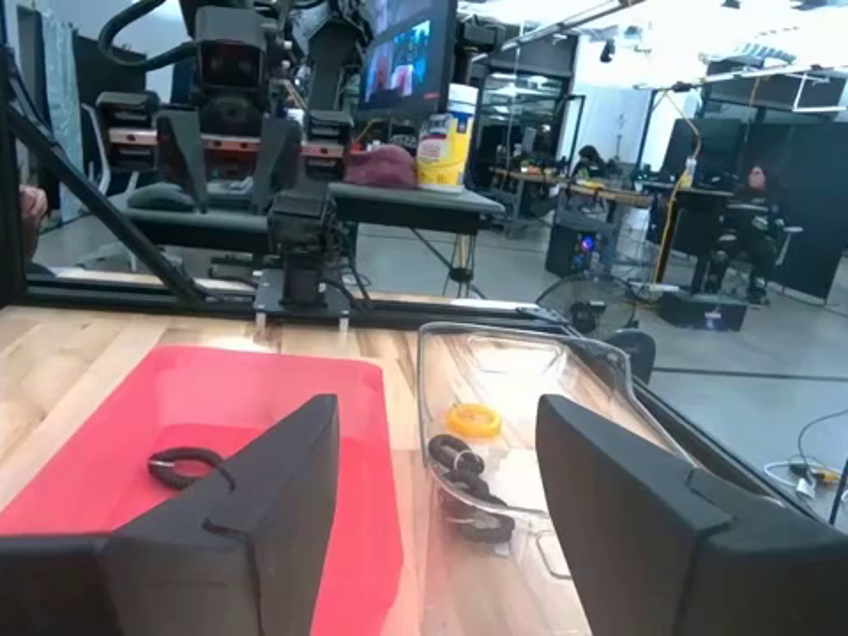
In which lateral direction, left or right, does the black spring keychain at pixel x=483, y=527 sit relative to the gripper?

right

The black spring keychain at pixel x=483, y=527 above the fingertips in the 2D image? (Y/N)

N.

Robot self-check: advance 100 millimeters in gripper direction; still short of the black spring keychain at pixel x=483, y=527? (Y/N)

Y.

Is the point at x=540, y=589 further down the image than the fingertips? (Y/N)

Y.

